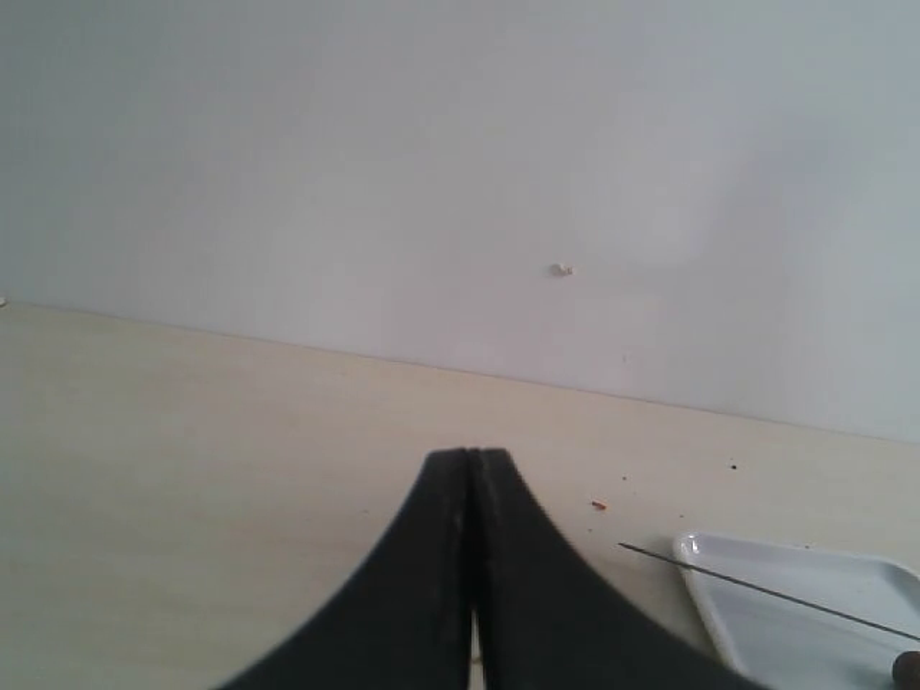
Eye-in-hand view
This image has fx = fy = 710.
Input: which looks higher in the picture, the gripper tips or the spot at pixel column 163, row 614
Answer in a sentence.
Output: The gripper tips are higher in the picture.
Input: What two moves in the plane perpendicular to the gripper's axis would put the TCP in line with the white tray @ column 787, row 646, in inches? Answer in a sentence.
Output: The in-plane displacement from the gripper axis to the white tray @ column 787, row 646 amounts to 7.8 in right and 10.6 in down.
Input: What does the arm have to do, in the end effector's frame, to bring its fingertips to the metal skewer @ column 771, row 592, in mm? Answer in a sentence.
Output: In the gripper's frame, the offset from the fingertips to the metal skewer @ column 771, row 592 is 208 mm right, 271 mm down and 281 mm forward.
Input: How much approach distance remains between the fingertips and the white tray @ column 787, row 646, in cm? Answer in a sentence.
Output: In the pointing direction, the distance still to close between the jaws and the white tray @ column 787, row 646 is 23.4 cm.
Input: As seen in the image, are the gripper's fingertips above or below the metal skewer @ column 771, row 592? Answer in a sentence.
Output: The gripper's fingertips appear above the metal skewer @ column 771, row 592 in the image.
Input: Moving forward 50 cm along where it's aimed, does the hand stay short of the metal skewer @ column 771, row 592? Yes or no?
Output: No.
